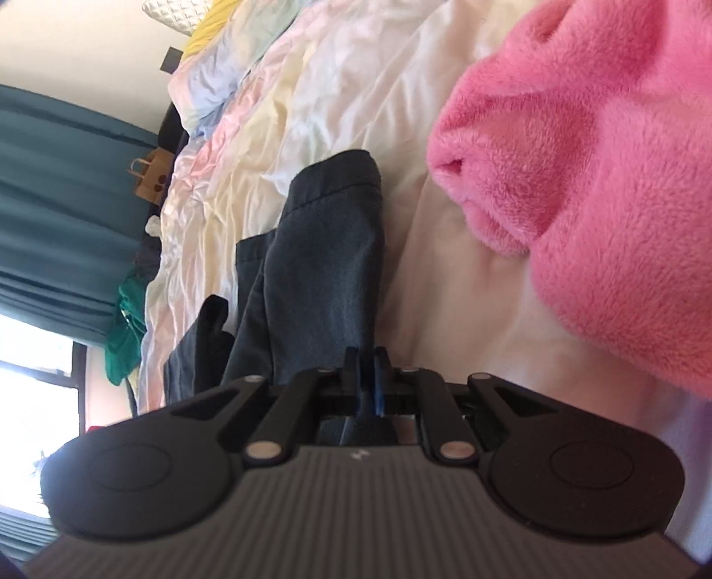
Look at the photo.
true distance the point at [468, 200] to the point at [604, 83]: 3.2 inches
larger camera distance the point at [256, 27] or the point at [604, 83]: the point at [256, 27]
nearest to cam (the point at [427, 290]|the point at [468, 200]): the point at [468, 200]
